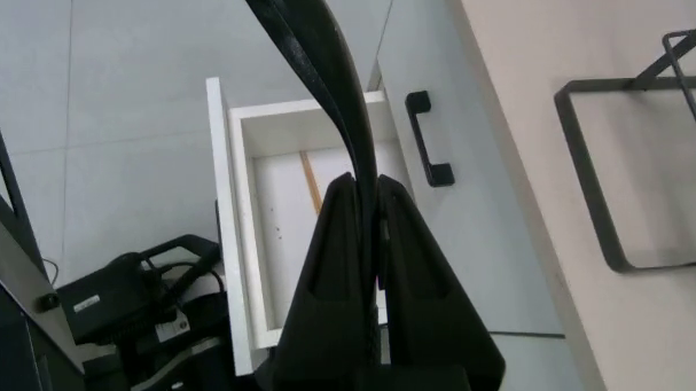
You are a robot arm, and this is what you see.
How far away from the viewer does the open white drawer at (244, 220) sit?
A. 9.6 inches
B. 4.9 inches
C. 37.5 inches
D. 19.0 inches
D

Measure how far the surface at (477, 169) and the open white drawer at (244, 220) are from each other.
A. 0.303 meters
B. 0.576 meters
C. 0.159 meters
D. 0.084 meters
A

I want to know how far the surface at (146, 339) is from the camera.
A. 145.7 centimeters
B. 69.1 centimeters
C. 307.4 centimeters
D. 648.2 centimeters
B

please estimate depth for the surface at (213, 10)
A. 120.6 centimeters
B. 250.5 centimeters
A

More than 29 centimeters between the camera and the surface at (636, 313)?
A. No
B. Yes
A

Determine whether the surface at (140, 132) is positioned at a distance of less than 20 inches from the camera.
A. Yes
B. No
B

